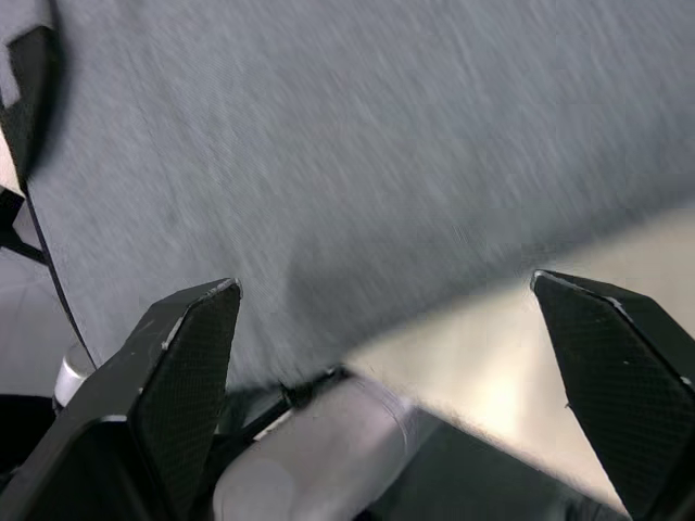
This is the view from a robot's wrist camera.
(1) Depth of the spot at pixel (304, 230) from the viewer?
Solution: Approximately 0.115 meters
(2) Depth of the spot at pixel (631, 148) from the viewer?
Solution: Approximately 0.088 meters
(3) Is it the spot at pixel (66, 113) or the spot at pixel (483, 125) that's closer to the camera?
Solution: The spot at pixel (483, 125)
(4) Quick check: how far is the spot at pixel (313, 296) from the spot at pixel (66, 113)?
Solution: Approximately 0.132 meters
(5) How much deeper does the spot at pixel (74, 139) sit in the image than the spot at pixel (313, 296)?
Solution: Approximately 0.046 meters
(6) Based on this photo, what's the distance between the spot at pixel (631, 148) and the spot at pixel (74, 139)?
Solution: Approximately 0.184 meters
(7) Is the spot at pixel (611, 84) more distant from the camera than 0.052 meters? Answer yes or no.
Solution: Yes
